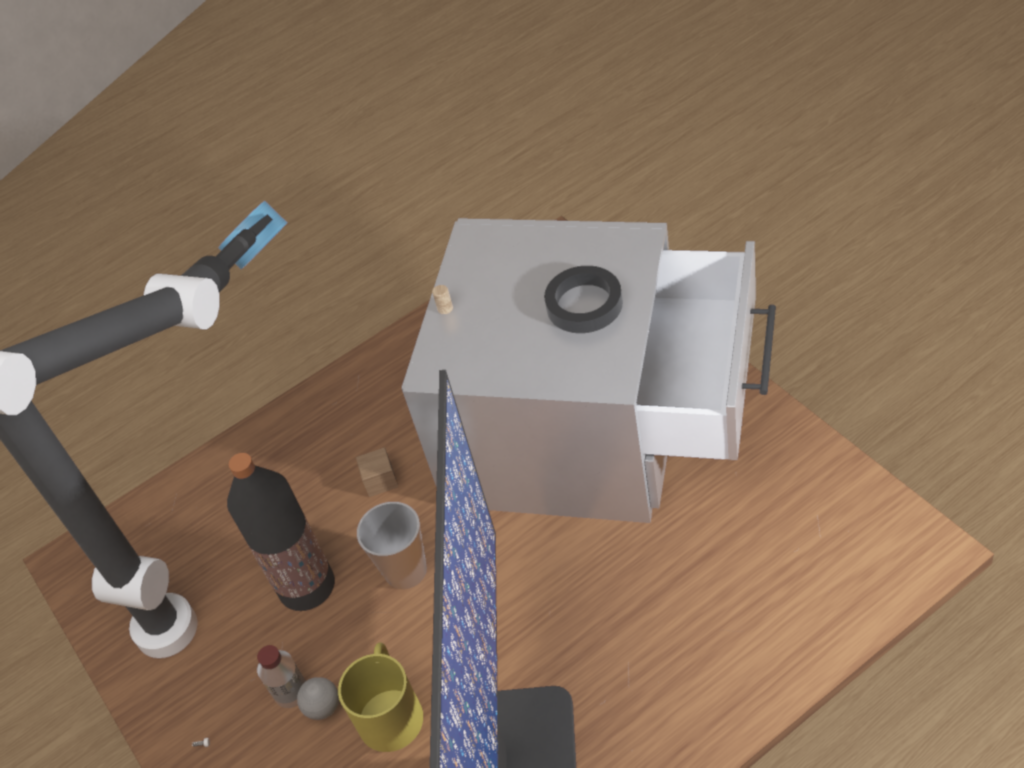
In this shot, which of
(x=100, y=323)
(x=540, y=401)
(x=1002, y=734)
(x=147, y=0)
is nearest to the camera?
(x=100, y=323)

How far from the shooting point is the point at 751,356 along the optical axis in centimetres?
310.2

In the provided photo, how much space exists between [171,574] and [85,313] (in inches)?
71.69

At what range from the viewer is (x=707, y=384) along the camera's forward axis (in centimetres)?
184.1

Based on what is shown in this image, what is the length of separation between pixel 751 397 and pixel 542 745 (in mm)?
648

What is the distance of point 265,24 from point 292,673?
3.140 meters

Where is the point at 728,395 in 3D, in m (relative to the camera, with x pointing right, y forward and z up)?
(0.283, 1.675, -0.015)

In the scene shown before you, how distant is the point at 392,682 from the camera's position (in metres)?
1.750

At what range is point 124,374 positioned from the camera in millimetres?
3403

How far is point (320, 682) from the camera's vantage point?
173.9 cm

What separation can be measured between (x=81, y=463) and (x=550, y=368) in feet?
6.187

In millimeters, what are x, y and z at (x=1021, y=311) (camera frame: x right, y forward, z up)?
(1216, 3059, 173)

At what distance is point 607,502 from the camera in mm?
1862

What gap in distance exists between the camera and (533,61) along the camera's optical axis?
13.119 ft

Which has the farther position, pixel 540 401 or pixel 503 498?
pixel 503 498

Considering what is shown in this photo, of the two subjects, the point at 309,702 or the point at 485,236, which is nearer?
the point at 309,702

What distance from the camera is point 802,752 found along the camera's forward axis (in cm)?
245.7
